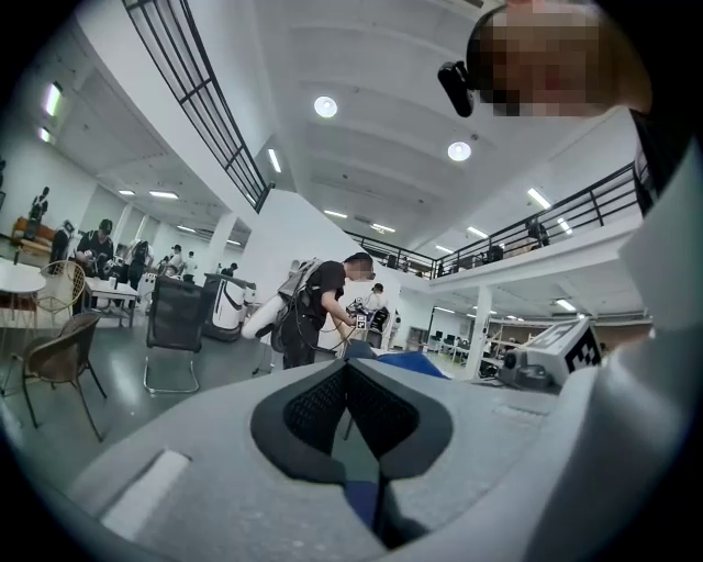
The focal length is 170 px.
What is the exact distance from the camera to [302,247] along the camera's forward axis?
3663 mm

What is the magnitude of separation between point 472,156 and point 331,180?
5078 mm

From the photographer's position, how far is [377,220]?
7692 millimetres

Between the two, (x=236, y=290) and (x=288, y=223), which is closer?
(x=236, y=290)

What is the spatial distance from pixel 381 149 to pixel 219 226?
194.82 inches

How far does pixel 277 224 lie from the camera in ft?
12.240

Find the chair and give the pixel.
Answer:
(176, 315)

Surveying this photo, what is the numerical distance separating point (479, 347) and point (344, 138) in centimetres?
669.1

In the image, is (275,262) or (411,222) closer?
(275,262)

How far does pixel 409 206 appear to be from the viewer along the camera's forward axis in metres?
6.225

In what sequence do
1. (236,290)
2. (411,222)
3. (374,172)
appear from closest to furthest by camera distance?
(236,290) → (374,172) → (411,222)

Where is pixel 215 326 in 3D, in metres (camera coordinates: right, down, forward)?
(-2.096, 0.763, 2.139)

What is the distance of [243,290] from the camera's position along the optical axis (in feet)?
8.369

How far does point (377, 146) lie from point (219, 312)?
5842 millimetres

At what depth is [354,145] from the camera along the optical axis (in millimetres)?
4446

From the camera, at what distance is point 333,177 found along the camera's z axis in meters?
5.971

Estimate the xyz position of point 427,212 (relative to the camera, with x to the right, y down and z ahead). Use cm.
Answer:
(320.7, -269.4, 612.1)

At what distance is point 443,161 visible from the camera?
156.36 inches
